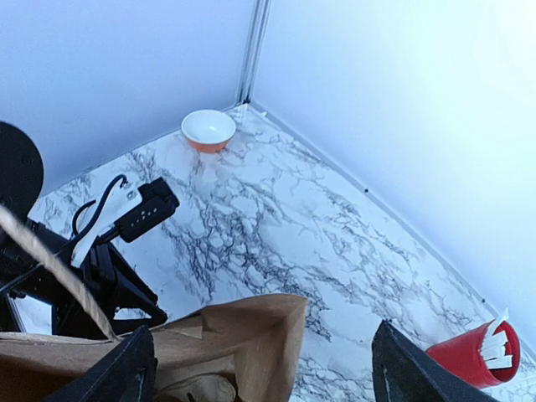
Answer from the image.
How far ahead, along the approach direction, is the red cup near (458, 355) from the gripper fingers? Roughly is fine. approximately 5 in
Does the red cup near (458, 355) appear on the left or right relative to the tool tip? right
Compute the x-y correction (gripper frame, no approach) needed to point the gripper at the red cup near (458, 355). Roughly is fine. right 12 in / down 11 in
